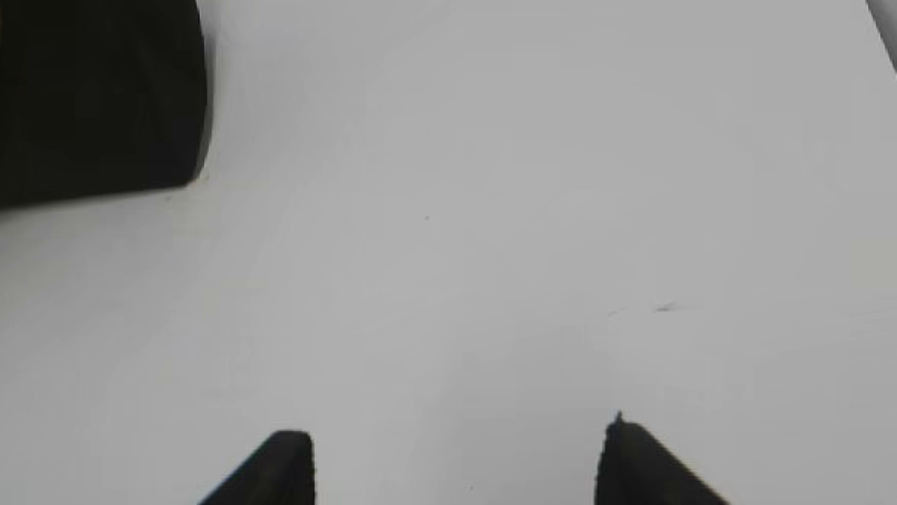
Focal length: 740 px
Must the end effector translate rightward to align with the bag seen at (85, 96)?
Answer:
no
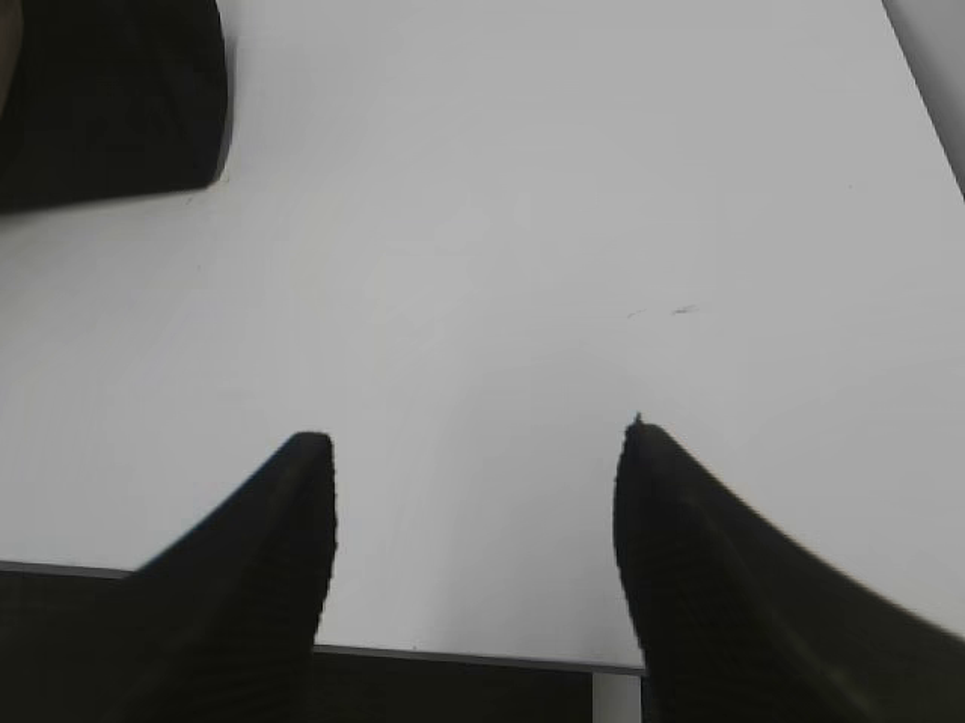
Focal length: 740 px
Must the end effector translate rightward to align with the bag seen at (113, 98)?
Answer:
no
